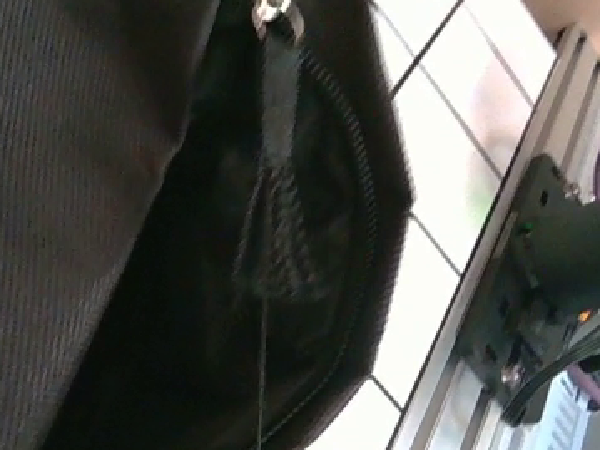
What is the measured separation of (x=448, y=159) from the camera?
416mm

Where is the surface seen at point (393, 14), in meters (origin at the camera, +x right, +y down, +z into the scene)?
(0.058, -0.131, 0.427)

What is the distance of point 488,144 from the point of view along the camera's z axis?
0.46 metres

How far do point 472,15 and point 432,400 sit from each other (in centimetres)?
29.8

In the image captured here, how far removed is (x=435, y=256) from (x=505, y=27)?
0.25 meters

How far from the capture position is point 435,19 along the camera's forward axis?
0.46 meters

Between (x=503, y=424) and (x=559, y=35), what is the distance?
42.2 centimetres

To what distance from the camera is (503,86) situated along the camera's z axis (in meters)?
0.50

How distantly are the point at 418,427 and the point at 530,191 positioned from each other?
202 mm

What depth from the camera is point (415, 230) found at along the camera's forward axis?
369 mm

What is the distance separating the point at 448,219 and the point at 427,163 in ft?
0.12

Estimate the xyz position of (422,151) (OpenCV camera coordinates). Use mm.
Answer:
(71, -43, 399)

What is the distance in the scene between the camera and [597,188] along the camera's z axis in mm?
490

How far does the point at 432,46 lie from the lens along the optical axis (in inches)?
17.59

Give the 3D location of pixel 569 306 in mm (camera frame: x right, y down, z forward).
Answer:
(158, 49, 399)

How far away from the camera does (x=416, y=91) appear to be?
416 mm

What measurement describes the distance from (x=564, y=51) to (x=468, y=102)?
200 mm

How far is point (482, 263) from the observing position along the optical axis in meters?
0.40
